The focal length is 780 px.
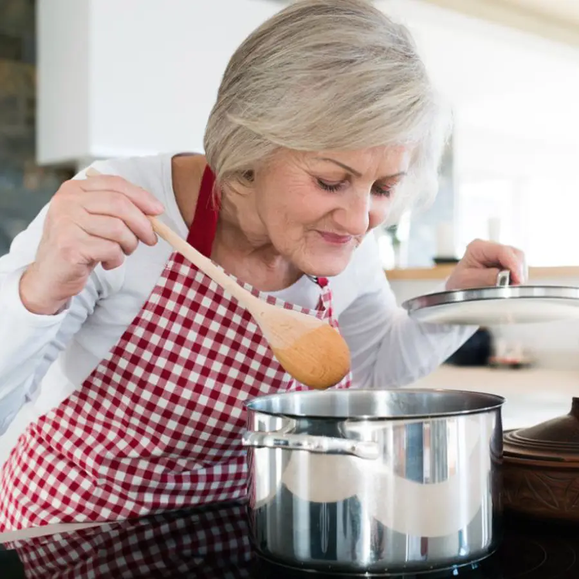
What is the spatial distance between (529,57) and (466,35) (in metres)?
0.71

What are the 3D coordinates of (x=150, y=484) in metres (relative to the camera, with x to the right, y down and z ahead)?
(-0.17, 0.23, 0.93)

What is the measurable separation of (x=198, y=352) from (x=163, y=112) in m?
1.75

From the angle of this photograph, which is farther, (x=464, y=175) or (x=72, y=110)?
(x=464, y=175)

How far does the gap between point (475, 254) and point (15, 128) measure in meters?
2.20

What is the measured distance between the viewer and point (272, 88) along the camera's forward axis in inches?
30.5

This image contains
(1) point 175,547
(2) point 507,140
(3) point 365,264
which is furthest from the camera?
(2) point 507,140

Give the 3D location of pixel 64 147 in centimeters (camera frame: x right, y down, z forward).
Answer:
(-74, -47, 257)

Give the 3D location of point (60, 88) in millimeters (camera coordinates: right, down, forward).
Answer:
(-757, -664, 2568)

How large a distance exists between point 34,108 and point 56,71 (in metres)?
0.27

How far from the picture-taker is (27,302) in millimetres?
747

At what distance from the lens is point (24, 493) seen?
98cm

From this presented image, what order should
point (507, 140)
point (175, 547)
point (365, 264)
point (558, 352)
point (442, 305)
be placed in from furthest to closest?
point (507, 140) > point (558, 352) > point (365, 264) > point (442, 305) > point (175, 547)

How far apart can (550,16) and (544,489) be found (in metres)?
3.62

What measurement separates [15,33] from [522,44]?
7.43 feet

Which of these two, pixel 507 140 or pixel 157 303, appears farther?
pixel 507 140

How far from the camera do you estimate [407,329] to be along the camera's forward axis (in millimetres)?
1173

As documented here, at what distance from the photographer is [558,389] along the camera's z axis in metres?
1.97

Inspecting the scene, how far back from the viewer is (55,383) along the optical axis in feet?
3.27

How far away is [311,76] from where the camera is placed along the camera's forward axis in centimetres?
75

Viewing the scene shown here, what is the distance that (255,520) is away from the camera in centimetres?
59

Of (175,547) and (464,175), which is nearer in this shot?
(175,547)

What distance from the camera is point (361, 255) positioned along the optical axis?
3.79 ft
